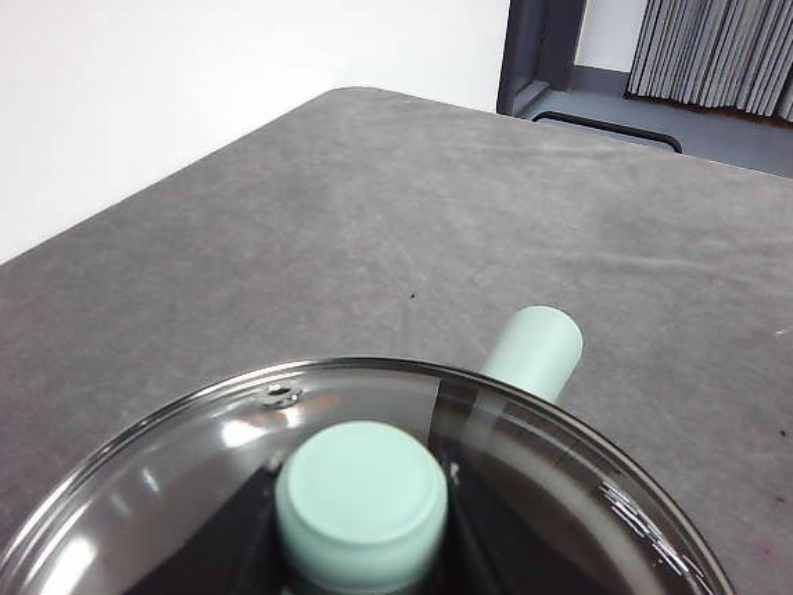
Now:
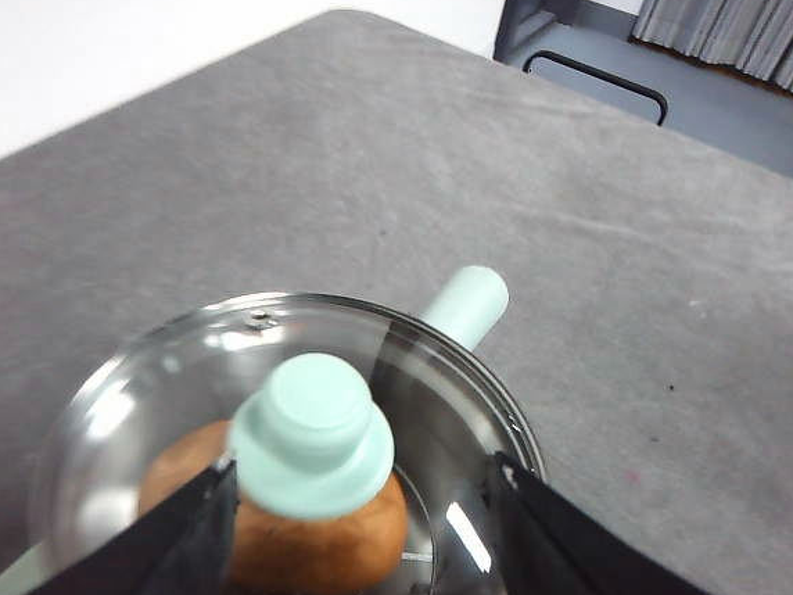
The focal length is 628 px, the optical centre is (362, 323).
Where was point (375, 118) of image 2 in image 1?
[388, 182]
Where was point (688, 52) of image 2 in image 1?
[686, 99]
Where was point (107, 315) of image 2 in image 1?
[112, 421]
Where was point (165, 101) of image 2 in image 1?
[169, 192]
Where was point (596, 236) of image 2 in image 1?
[651, 272]
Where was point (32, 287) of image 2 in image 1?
[28, 399]
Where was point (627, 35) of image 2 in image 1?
[622, 92]
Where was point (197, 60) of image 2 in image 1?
[200, 149]
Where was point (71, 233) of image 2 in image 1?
[72, 335]
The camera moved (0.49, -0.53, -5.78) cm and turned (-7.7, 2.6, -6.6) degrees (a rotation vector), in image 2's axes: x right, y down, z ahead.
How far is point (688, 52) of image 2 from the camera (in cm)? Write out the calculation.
Match in image 1: (686, 99)
Lens distortion: small
Without the rotation = (686, 99) rotated by (7.7, -2.6, 6.6) degrees = (696, 45)
Disparity in x = 696 - 688 = 8 px, too small to triangulate
Depth by eye ≈ 295.3 cm
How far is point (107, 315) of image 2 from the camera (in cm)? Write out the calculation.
Match in image 1: (112, 421)
Lens distortion: small
Without the rotation = (112, 421) rotated by (7.7, -2.6, 6.6) degrees = (76, 306)
Disparity in x = 76 - 107 = -31 px
Pixels from centre = 76 - 362 = -286 px
Depth = (focal length · move right - pixels from centre · move ahead) / disparity = (628 · 0.49 - (-286) · (-5.78)) / (-31) = (307.72 - 1653.08) / (-31) = -1345.36 / (-31) = 43.4 cm
